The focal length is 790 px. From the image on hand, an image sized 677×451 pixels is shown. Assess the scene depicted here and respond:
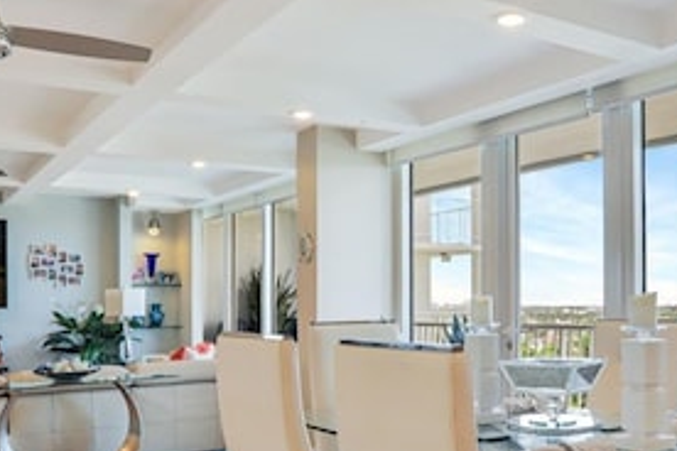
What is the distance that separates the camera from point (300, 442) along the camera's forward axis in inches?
84.8

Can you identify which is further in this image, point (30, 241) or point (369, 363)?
point (30, 241)

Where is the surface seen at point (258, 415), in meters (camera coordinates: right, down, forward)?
(-0.22, 0.55, 2.28)

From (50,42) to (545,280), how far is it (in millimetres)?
3159

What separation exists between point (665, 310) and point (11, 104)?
4.52m

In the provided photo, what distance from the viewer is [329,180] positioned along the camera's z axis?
20.6ft

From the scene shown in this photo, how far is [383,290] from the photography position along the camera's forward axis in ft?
21.0

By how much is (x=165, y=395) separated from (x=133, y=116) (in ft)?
6.12

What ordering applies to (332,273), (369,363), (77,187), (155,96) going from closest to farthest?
(369,363) → (155,96) → (332,273) → (77,187)

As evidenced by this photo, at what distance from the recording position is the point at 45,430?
5.13 m

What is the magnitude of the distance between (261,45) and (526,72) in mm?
1494

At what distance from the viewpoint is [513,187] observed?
5.31m

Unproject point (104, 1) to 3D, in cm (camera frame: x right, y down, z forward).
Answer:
(-100, -97, 373)

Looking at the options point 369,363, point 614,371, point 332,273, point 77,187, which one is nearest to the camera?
point 369,363

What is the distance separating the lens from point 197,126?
6511 millimetres

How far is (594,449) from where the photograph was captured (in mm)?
2019

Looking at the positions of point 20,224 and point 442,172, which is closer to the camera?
point 442,172

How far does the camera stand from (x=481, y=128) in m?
5.46

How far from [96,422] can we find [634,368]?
3943mm

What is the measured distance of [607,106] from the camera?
4.44m

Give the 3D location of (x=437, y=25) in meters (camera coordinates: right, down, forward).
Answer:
(0.51, -0.98, 4.01)

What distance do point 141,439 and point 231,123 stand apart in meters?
2.44
